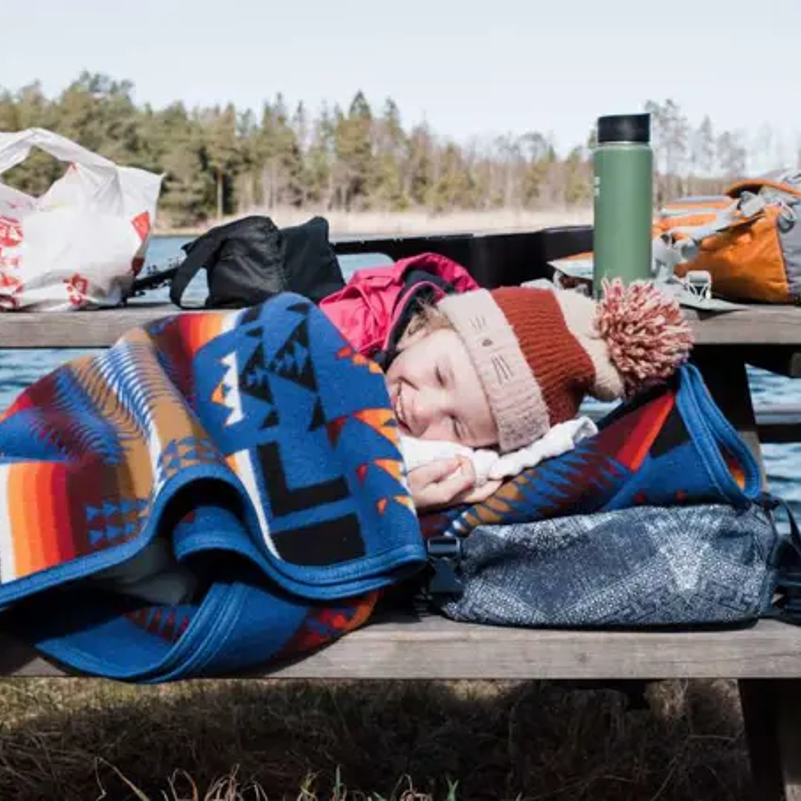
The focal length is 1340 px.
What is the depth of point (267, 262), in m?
2.920
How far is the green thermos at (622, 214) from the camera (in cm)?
276.6
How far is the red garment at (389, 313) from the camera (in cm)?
211.7
